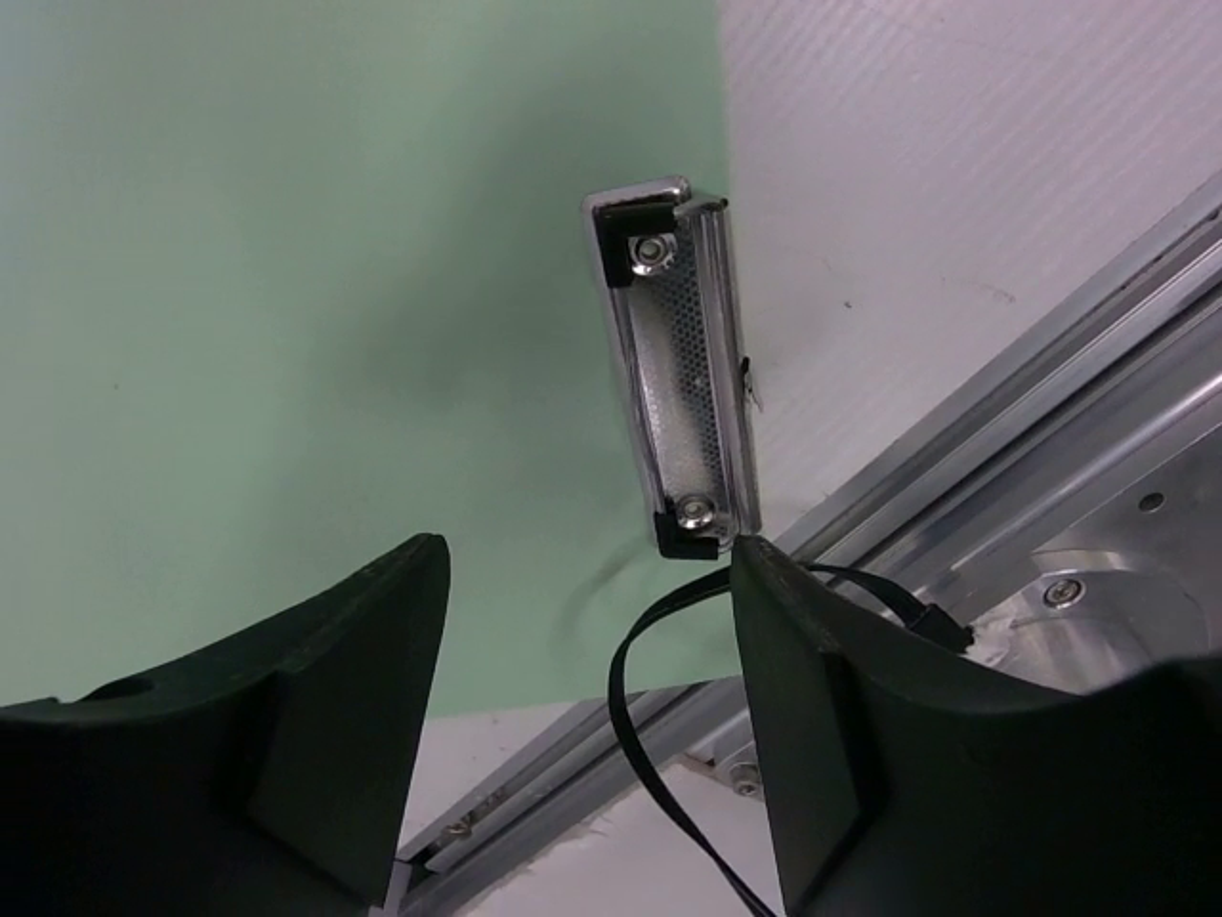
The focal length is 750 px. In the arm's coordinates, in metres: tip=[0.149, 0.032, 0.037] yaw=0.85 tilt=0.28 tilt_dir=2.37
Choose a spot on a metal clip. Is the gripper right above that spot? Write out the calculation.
Metal clip: at (676, 362)
Spot straight below the gripper: (590, 429)
Offset right in the image ≈ 0.020 m
Offset up in the image ≈ 0.021 m
Image right, in the arm's axes = (cos(yaw), sin(yaw)) = (cos(0.85), sin(0.85)) = (0.660, 0.751)
Image up, in the arm's axes = (-sin(yaw), cos(yaw)) = (-0.751, 0.660)
Move = offset right × image right + offset up × image up = 0.020 × (0.660, 0.751) + 0.021 × (-0.751, 0.660) = (-0.003, 0.029) m
New position = tip + move = (0.149, 0.032) + (-0.003, 0.029) = (0.146, 0.061) m
Distance to move = √((-0.003)² + 0.029²) = 0.029 m
Lined up (within 0.02 m)? 0.029 ≥ 0.02, so no
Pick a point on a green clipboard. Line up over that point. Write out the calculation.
Green clipboard: at (285, 287)
Spot straight below the gripper: (590, 429)
Offset right in the image ≈ -0.066 m
Offset up in the image ≈ 0.039 m
Image right, in the arm's axes = (cos(yaw), sin(yaw)) = (cos(0.85), sin(0.85)) = (0.660, 0.751)
Image up, in the arm's axes = (-sin(yaw), cos(yaw)) = (-0.751, 0.660)
Move = offset right × image right + offset up × image up = -0.066 × (0.660, 0.751) + 0.039 × (-0.751, 0.660) = (-0.073, -0.024) m
New position = tip + move = (0.149, 0.032) + (-0.073, -0.024) = (0.076, 0.008) m
Distance to move = √((-0.073)² + (-0.024)²) = 0.077 m
Lined up before moving (within 0.02 m)? 0.077 ≥ 0.02, so no
